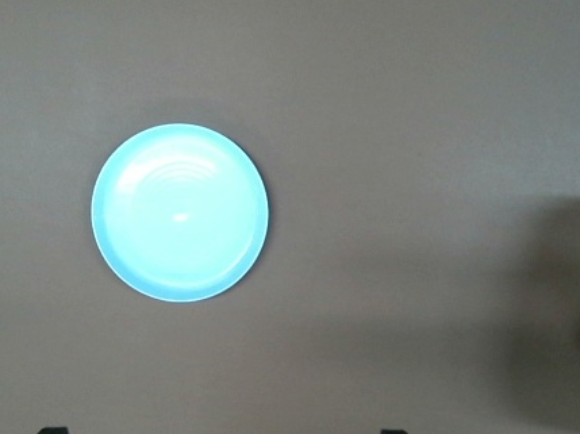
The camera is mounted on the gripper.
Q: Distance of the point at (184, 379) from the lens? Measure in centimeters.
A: 56.5 centimeters
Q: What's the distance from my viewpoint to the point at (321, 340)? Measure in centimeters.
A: 56.9 centimeters
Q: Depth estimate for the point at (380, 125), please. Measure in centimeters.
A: 56.4 centimeters
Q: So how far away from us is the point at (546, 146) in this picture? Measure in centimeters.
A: 57.0 centimeters
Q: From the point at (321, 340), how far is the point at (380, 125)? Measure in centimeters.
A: 23.8 centimeters
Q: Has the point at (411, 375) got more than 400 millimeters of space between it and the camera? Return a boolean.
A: True
